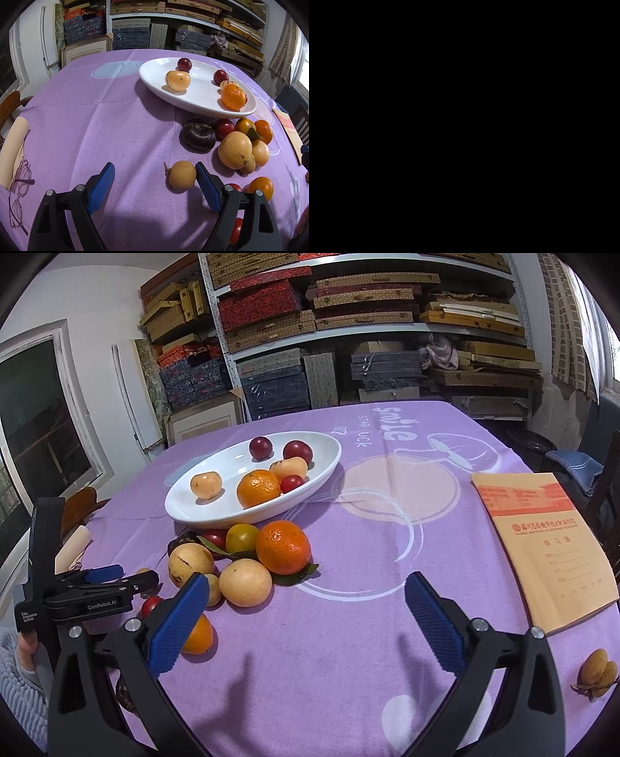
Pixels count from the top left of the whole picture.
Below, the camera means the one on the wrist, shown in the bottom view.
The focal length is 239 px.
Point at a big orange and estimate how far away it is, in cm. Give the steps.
Pixel: (283, 548)
Edge pixels: (262, 527), (303, 568)
Apparent span = √((303 - 262)² + (568 - 527)²) = 58 px
Real span ≈ 4.8 cm
Depth = focal length · real span / apparent span = 239 · 4.8 / 58 = 19.8 cm
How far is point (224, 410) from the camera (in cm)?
130.4
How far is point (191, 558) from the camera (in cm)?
18.9
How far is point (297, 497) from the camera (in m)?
0.237
